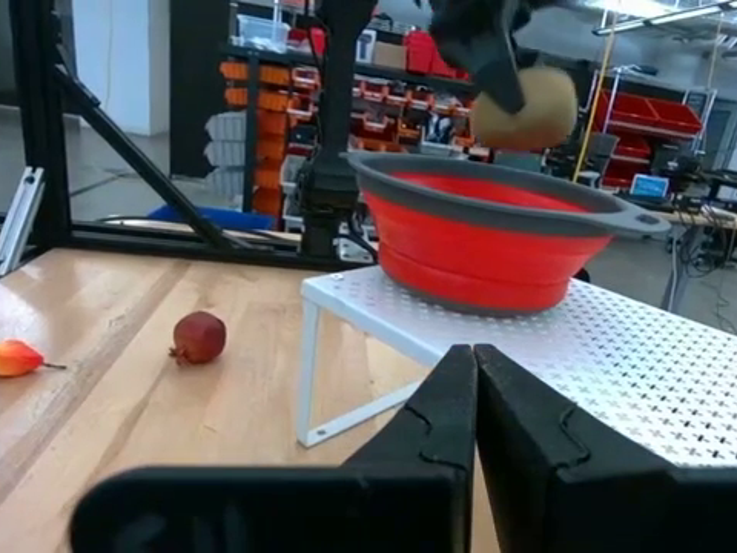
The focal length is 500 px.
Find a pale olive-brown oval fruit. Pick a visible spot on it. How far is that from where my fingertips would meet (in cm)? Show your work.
Where the fingertips would meet: pixel (469, 363), depth ≈ 10.9 cm
Pale olive-brown oval fruit: pixel (533, 129), depth ≈ 35.0 cm
Ahead = object depth − fingertip depth = 35.0 − 10.9 = 24.1 cm
Right of the fingertips ≈ 6.9 cm
Down from the fingertips ≈ -12.4 cm
Distance = √(ahead² + right² + down²) = √(24.1² + 6.9² + (-12.4)²) = 28.0 cm
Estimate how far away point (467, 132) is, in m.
2.359
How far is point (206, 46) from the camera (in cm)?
379.9
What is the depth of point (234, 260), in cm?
72.3
